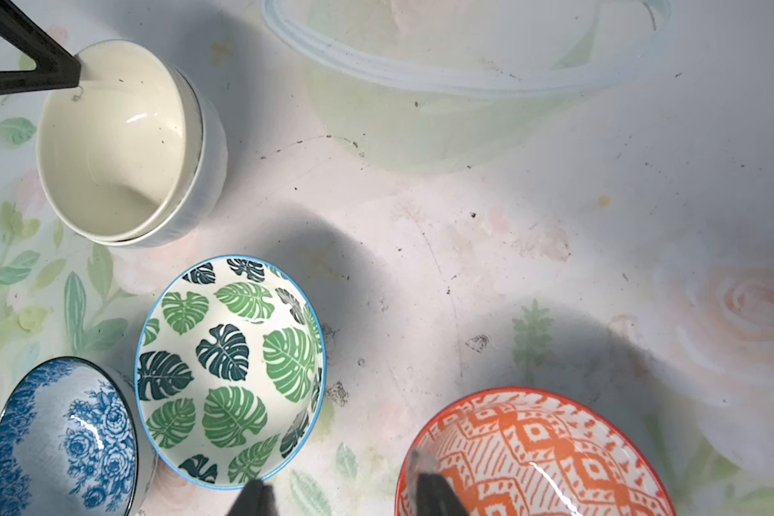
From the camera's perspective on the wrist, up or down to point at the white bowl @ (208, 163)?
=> Up.
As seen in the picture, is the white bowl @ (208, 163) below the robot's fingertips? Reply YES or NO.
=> NO.
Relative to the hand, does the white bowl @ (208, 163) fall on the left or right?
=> Left.
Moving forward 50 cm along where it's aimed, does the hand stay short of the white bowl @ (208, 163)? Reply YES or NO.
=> NO.
